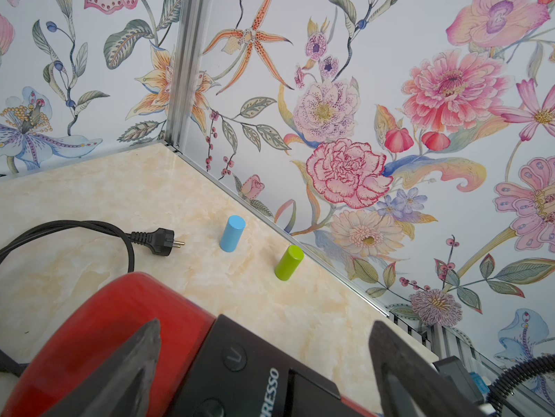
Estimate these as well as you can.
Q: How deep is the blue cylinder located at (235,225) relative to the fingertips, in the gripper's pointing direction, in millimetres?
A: 261 mm
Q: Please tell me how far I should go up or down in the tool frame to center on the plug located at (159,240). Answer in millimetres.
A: Down: 107 mm
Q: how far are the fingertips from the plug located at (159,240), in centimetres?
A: 28.2 cm
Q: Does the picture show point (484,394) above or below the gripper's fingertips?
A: Below
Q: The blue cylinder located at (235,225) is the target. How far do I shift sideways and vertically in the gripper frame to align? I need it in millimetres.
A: Left: 49 mm, then down: 112 mm
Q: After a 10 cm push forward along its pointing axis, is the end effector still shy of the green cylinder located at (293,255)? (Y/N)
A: Y
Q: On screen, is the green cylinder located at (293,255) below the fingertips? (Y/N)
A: N
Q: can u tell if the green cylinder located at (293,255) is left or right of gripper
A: Right
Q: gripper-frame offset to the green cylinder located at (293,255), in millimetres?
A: Right: 45 mm, then down: 157 mm, then forward: 244 mm
